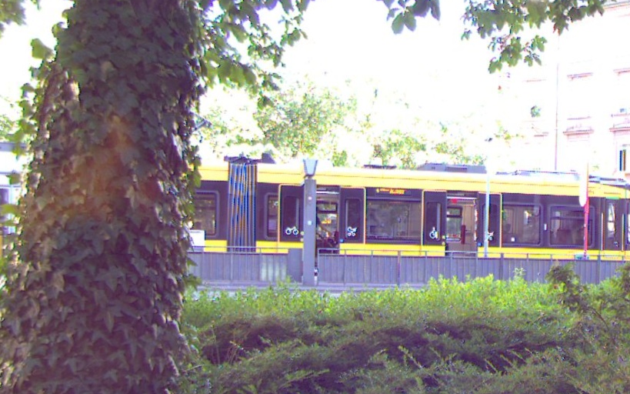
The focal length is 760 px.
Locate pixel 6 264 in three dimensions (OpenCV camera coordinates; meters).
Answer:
(-1.30, 0.29, 3.51)

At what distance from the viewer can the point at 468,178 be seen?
2236 cm

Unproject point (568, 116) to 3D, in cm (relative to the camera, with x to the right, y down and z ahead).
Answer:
(1678, -519, 4879)

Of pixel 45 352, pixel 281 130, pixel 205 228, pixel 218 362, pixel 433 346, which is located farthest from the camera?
pixel 281 130

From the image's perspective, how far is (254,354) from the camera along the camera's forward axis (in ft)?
15.7

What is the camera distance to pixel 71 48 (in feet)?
11.6

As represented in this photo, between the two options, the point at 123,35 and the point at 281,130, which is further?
the point at 281,130

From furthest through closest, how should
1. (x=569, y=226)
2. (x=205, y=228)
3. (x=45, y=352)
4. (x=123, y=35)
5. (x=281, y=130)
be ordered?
(x=281, y=130) > (x=569, y=226) > (x=205, y=228) > (x=123, y=35) > (x=45, y=352)

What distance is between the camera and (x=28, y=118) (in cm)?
368

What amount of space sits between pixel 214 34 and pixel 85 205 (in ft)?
4.39

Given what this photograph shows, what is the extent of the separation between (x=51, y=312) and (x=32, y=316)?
0.08 meters

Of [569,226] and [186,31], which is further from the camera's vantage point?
[569,226]

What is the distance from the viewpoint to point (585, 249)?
2048 centimetres

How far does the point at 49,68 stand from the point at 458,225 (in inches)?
841

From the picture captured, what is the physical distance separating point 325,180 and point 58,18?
734 inches

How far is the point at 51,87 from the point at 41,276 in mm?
800

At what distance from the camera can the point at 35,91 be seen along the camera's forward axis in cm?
363

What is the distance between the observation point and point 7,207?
3578 millimetres

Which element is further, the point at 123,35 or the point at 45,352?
the point at 123,35

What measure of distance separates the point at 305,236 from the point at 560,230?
8371 mm

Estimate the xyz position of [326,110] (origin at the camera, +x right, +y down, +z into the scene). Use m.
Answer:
(0.64, -3.85, 36.22)

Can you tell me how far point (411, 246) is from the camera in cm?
2209

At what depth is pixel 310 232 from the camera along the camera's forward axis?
19.7 m
